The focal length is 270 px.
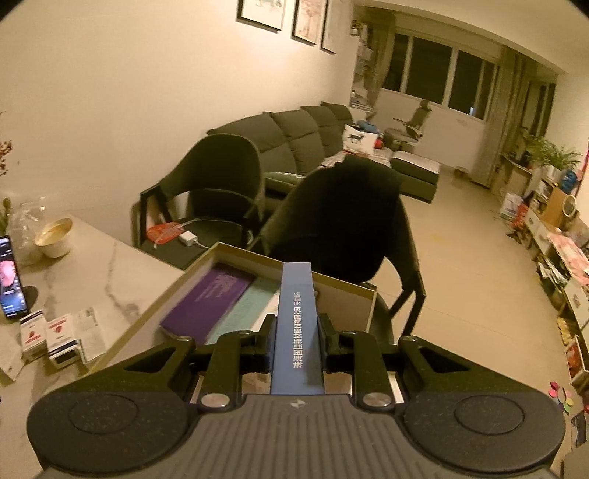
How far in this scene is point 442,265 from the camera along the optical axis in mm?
1917

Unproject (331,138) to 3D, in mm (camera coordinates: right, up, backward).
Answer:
(314, 1069, -2376)

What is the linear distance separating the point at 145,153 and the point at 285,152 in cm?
93.1

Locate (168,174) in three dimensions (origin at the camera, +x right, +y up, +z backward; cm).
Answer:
(-56.6, 35.2, -108.1)

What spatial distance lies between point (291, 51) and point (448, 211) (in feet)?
7.42

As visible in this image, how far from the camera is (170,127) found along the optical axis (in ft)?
3.36

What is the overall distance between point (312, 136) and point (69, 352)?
6.857 ft

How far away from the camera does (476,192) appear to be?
134.31 inches

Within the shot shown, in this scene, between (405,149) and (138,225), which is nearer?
(138,225)

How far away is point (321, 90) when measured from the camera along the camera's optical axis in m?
2.47

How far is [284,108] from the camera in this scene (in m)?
1.94

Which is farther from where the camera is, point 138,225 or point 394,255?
point 138,225

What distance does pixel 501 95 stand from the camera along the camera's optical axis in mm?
2893

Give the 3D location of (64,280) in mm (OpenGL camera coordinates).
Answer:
(-498, -56, -429)

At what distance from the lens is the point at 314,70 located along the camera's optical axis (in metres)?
2.16

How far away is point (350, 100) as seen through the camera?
3461 mm

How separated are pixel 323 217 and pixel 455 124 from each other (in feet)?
13.43

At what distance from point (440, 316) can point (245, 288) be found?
1.50m

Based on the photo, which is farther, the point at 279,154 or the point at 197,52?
the point at 279,154

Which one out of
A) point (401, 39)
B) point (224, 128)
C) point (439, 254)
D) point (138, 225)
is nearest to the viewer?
point (138, 225)

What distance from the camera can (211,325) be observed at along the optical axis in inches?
12.48

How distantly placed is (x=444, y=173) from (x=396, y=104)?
1.34m

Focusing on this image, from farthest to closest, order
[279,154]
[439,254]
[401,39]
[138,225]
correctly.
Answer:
[401,39] > [439,254] > [279,154] > [138,225]
